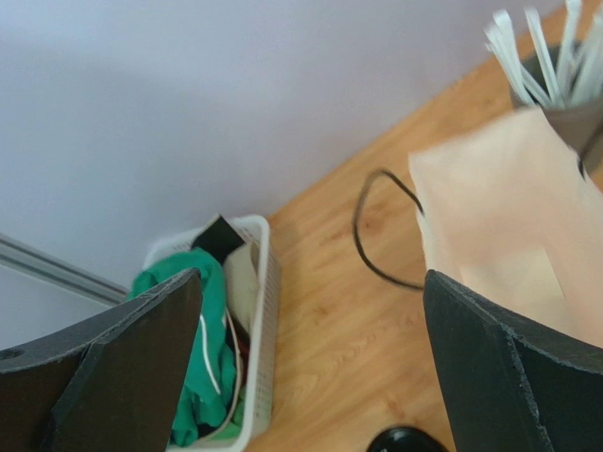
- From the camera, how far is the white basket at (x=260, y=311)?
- ~564 millimeters.
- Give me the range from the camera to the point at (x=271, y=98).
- ~630 millimeters.
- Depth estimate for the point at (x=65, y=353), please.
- ~73 millimeters.
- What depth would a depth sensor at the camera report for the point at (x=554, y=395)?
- ~66 millimeters.
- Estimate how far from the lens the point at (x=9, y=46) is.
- ~475 millimeters.
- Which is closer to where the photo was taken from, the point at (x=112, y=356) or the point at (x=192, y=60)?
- The point at (x=112, y=356).
